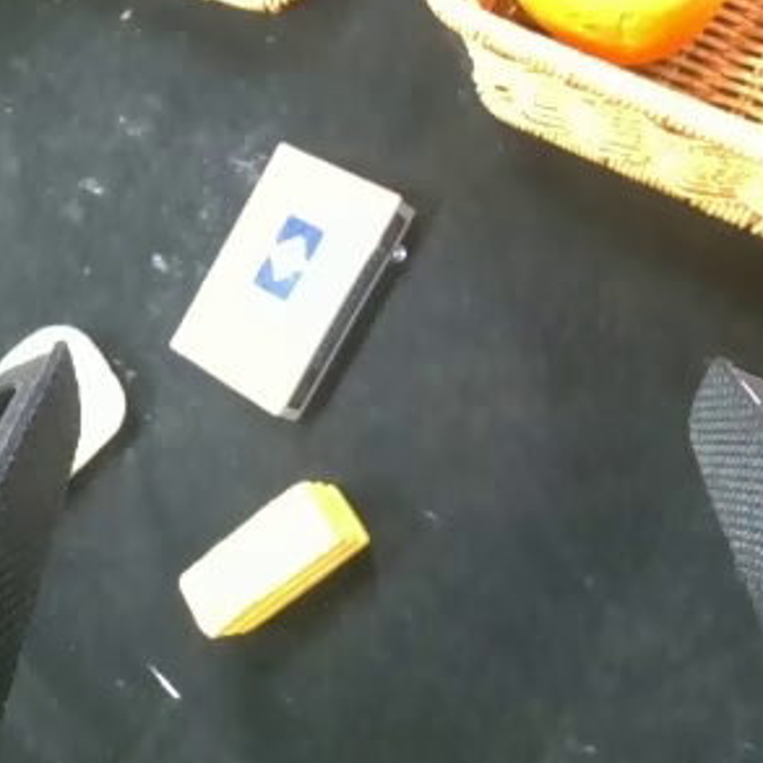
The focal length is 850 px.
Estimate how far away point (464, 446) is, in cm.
31.8
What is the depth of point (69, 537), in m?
0.389
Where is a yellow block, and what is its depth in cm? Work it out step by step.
Pixel: (272, 563)
Edge pixels: (194, 618), (348, 502)
Apparent size = sqrt((348 - 194)^2 + (618 - 502)^2) = 193 px
True size ≈ 7.2 cm
Depth = focal length * true size / apparent size = 850 * 7.2 / 193 = 31.7 cm
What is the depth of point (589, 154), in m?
0.311
